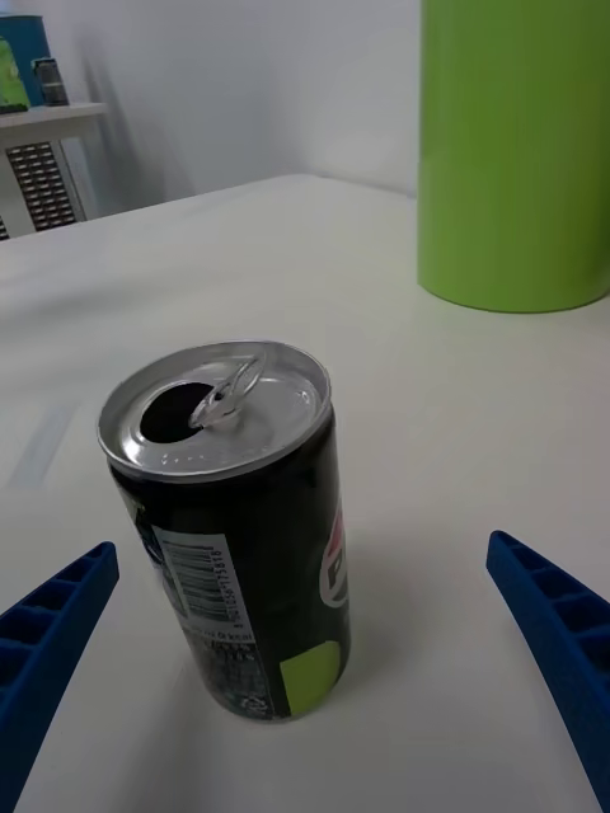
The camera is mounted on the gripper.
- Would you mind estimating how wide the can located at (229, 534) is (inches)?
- 1.9 inches.
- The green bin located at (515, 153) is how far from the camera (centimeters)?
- 30.1 centimeters.
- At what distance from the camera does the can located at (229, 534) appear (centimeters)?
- 10.1 centimeters.
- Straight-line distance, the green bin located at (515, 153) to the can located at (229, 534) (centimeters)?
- 30.6 centimeters.
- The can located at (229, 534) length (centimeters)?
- 11.1 centimeters.
